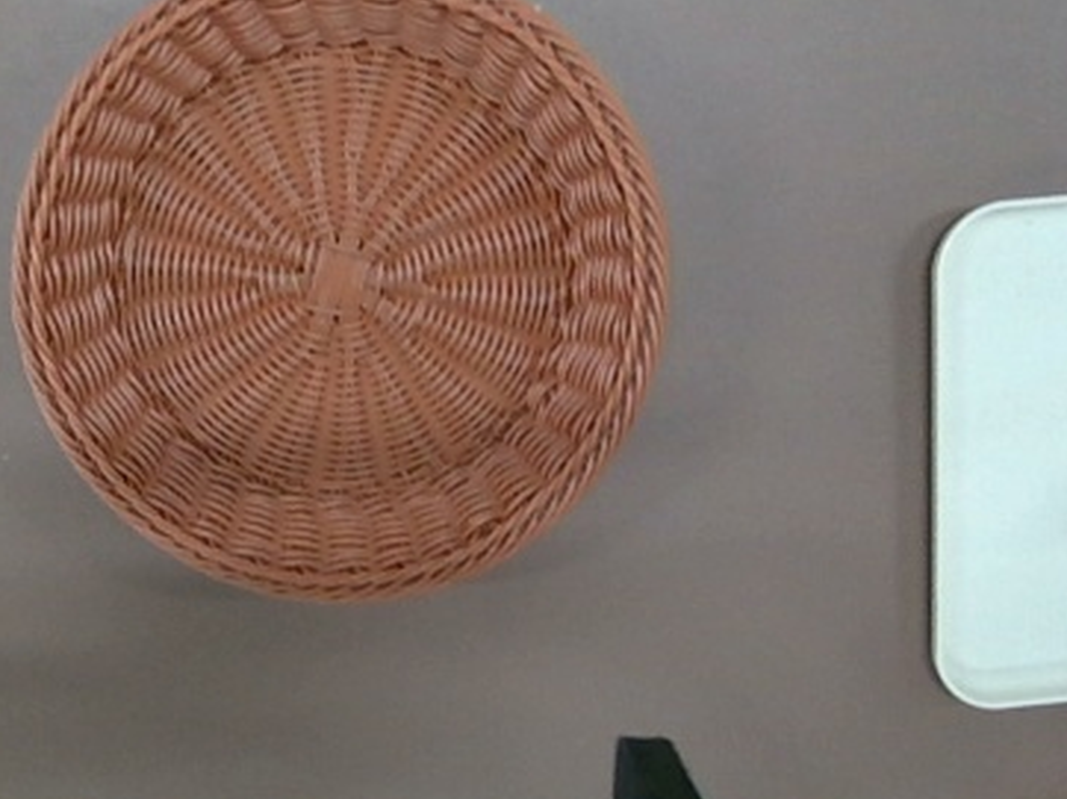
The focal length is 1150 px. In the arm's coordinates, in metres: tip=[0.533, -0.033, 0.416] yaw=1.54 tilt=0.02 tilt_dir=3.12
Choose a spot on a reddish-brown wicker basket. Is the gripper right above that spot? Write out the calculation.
Reddish-brown wicker basket: at (340, 231)
Where the gripper would land: (341, 374)
Error right in the picture ≈ 0.001 m
Error up in the picture ≈ 0.069 m
Picture right, in the arm's axes = (cos(yaw), sin(yaw)) = (cos(1.54), sin(1.54)) = (0.031, 1.000)
Picture up, in the arm's axes = (-sin(yaw), cos(yaw)) = (-1.000, 0.031)
Move = error right × picture right + error up × picture up = 0.001 × (0.031, 1.000) + 0.069 × (-1.000, 0.031) = (-0.069, 0.003) m
Target = tip + move = (0.533, -0.033) + (-0.069, 0.003) = (0.464, -0.030) m
Distance to move = √((-0.069)² + 0.003²) = 0.069 m
Lined up (within 0.02 m)? 0.069 ≥ 0.02, so no
